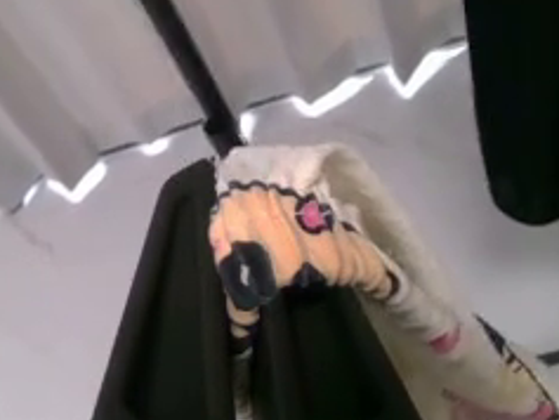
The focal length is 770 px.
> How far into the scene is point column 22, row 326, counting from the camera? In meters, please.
Depth: 1.540m.
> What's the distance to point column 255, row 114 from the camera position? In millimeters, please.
1649mm or so.
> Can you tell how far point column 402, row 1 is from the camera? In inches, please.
57.4in, roughly.
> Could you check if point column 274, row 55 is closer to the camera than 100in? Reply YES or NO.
YES
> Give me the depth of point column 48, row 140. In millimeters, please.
About 1583mm.
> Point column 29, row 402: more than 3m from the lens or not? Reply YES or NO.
NO
